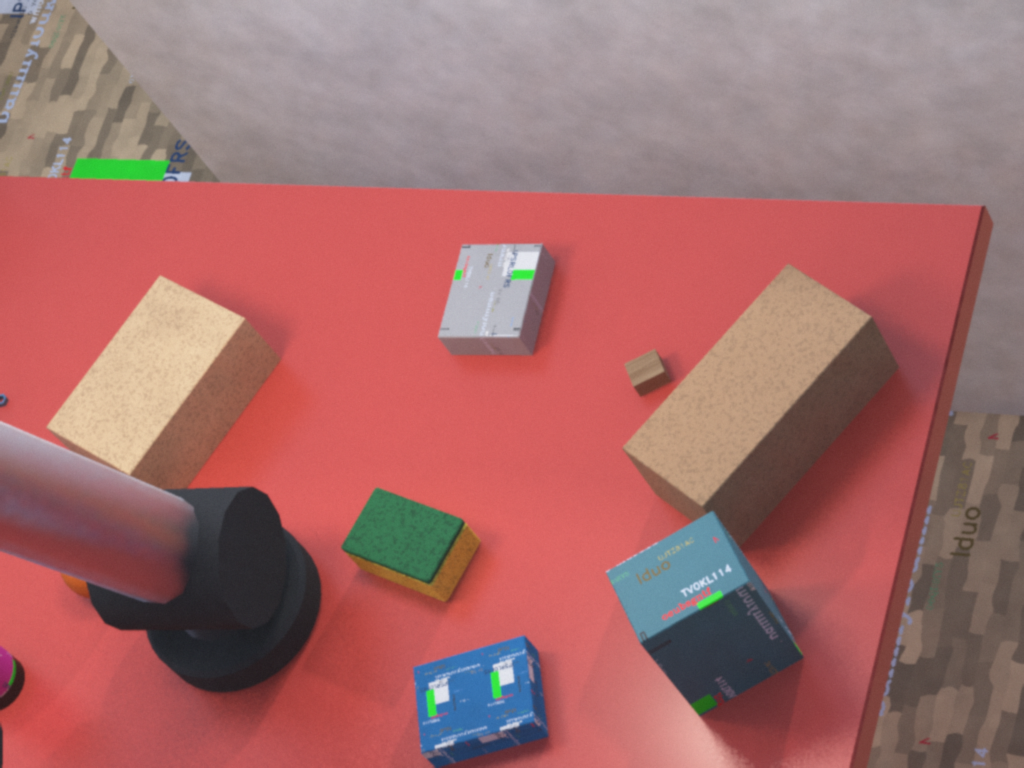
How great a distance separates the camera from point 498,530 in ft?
7.152

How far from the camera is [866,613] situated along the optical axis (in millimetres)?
2026

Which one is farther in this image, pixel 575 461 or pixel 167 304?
pixel 167 304

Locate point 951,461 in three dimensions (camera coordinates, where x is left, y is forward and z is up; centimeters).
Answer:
(-45.4, 297.3, -8.0)

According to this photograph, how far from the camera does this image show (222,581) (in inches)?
82.37

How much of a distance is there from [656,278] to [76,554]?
1.732 feet

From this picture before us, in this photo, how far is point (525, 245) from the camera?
2269mm

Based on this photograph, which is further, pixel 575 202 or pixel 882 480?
pixel 575 202

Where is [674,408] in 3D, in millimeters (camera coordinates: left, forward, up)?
(-118, 2083, -18)

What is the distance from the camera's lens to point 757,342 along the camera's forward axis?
2084 mm

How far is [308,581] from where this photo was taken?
2190 millimetres

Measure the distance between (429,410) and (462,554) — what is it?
14.8cm

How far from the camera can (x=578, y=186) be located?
2.793 m

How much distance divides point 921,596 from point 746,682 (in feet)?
3.020

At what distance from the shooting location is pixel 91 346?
243.1 cm

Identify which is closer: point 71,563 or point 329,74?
point 71,563

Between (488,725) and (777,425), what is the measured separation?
0.298 meters

